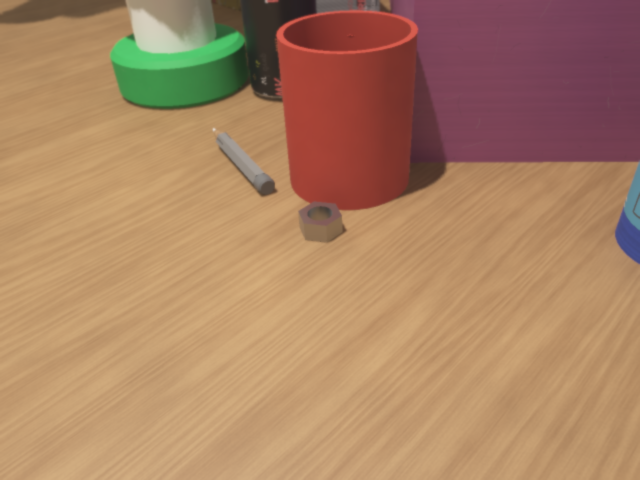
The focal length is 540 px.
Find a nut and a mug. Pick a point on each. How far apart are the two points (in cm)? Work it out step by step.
Nut: pixel (323, 227), depth ≈ 25.8 cm
Mug: pixel (348, 105), depth ≈ 24.9 cm
Difference in the image plane ≈ 5.7 cm
Depth difference = 25.8 - 24.9 = 0.9 cm
Straight-line distance = √(difference in the image plane² + depth difference²) = √(5.7² + 0.9²) = 5.8 cm
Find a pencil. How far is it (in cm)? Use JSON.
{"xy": [245, 163], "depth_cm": 31.0}
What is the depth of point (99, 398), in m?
0.196
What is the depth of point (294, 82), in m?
0.254
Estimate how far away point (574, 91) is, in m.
0.287
